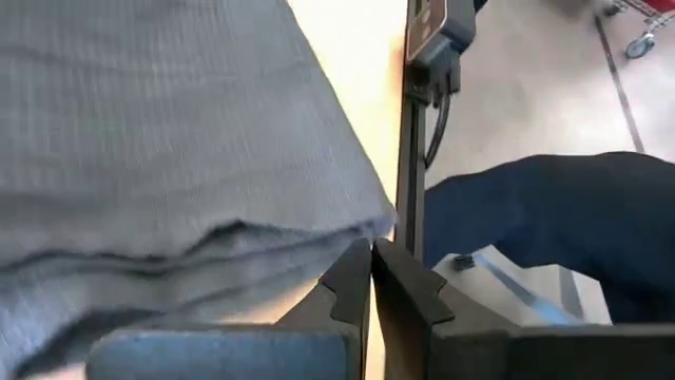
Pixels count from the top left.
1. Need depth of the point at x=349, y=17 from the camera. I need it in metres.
It's roughly 0.28 metres from the lens.
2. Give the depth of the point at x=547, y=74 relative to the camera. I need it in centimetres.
Somewhere near 189 centimetres.
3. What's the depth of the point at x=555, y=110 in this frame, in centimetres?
178 centimetres.
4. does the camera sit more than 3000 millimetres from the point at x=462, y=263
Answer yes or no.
No.
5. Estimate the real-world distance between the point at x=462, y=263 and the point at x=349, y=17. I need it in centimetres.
They're about 104 centimetres apart.
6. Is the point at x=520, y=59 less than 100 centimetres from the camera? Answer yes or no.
No.
